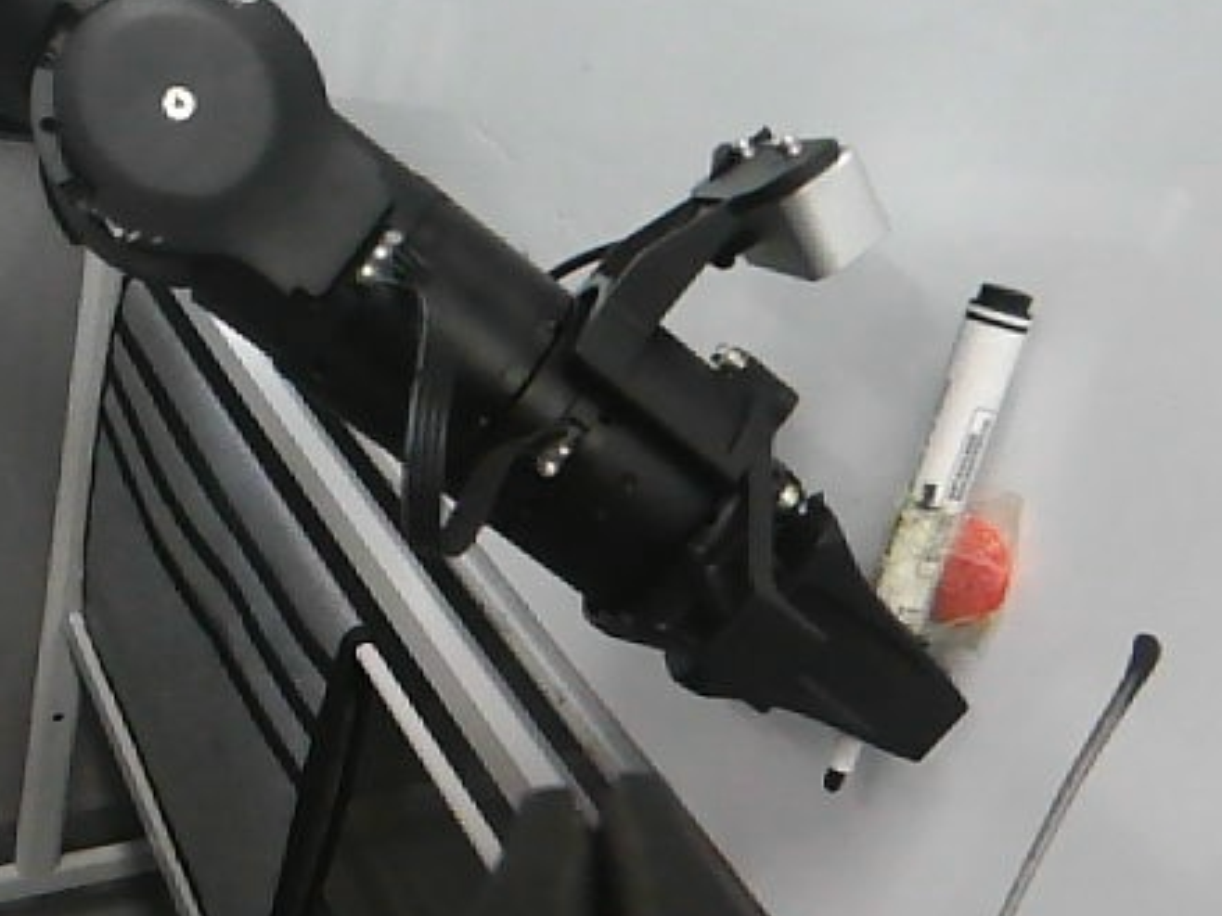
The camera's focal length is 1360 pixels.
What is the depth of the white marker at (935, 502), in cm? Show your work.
Physical size: about 8.6 cm
Edge pixels: (896, 620), (1007, 290)
Size in pixels = sqrt((1007 - 896)^2 + (620 - 290)^2) = 348 px
Distance = focal length * physical size / size in pixels = 1360 * 8.6 / 348 = 33.6 cm
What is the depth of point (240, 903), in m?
0.803
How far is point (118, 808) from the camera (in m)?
1.286
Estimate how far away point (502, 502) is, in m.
0.306
